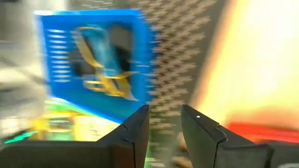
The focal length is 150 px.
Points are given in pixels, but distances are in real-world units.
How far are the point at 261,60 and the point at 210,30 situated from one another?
102 millimetres

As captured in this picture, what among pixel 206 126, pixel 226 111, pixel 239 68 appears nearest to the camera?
pixel 206 126

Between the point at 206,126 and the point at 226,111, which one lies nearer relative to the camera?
the point at 206,126

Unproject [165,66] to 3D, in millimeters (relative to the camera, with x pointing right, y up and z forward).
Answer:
(33, 43, 348)

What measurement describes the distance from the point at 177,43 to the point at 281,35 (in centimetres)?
17.2

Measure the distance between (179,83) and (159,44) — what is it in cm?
9.8

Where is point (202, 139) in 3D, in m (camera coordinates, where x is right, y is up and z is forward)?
(0.025, -0.025, 0.071)

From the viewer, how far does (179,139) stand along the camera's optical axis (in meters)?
0.384

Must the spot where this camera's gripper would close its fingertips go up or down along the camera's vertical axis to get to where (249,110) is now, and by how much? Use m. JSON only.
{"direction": "down", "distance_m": 0.029}

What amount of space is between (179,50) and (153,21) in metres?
0.088

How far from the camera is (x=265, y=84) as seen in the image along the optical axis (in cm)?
26.2

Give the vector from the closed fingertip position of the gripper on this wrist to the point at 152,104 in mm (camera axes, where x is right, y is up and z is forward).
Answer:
(-6, -30, 286)

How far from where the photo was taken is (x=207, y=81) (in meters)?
0.311

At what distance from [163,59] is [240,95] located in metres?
0.173

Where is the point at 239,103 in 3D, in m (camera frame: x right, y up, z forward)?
(0.173, -0.035, 0.291)

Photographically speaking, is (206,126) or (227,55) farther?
(227,55)

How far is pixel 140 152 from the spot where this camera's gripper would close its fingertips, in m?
0.043

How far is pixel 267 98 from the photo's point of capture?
0.267m

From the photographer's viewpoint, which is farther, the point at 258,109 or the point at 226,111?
the point at 226,111

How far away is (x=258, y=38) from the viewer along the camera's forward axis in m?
0.249

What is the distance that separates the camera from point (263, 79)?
262 mm

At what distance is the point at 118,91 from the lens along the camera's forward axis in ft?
1.207

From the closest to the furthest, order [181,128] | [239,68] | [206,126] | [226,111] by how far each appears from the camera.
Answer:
[206,126] → [239,68] → [226,111] → [181,128]

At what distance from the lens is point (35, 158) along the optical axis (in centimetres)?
3.6

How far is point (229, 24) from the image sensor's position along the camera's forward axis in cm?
26.4

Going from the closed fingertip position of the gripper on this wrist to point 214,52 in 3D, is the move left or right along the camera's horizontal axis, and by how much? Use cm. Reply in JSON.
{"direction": "right", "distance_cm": 11.3}

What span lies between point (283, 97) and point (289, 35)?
101 millimetres
